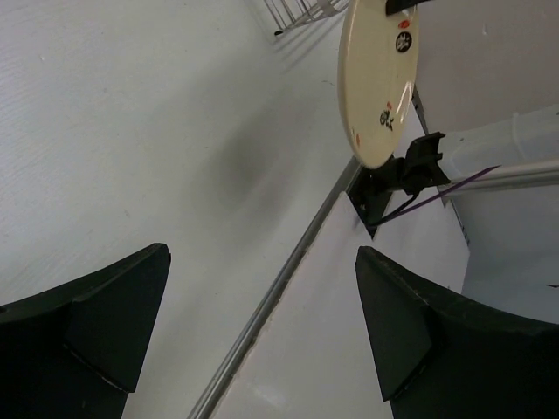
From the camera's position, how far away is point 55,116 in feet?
0.98

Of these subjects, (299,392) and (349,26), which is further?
(299,392)

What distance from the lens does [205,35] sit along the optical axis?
42.1 centimetres

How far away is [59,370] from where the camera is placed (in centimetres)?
7.7

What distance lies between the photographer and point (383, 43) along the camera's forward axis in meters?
0.29

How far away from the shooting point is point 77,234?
30.3cm

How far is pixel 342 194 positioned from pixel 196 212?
0.954 ft

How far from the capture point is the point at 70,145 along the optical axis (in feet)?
1.00

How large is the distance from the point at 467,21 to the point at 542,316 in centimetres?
117.8

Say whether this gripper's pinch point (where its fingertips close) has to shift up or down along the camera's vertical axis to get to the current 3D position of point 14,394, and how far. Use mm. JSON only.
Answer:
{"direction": "down", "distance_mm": 19}

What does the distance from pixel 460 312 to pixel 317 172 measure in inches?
19.38

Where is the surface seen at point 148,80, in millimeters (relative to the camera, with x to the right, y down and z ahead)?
(-133, -141, 363)

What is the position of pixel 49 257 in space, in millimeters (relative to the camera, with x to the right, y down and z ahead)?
(-189, 38, 287)

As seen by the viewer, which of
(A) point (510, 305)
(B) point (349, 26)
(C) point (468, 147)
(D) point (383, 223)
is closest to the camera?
(B) point (349, 26)

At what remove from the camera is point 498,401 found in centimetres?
5.9

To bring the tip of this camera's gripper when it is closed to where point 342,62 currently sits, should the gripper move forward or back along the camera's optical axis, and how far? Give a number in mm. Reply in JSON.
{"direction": "forward", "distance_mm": 91}

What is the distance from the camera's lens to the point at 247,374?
0.42 meters

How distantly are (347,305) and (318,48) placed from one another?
0.44 meters

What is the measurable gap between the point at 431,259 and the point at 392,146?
0.65 meters

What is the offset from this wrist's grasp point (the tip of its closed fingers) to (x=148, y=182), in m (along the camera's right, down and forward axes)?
(-0.123, -0.049, 0.205)

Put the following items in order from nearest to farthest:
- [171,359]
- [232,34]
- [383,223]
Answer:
[171,359], [232,34], [383,223]

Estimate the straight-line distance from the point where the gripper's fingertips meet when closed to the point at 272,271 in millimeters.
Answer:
328

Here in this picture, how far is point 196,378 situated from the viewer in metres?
0.38

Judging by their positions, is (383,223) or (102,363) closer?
(102,363)

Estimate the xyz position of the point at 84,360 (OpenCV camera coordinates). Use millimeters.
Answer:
(-48, 38, 87)
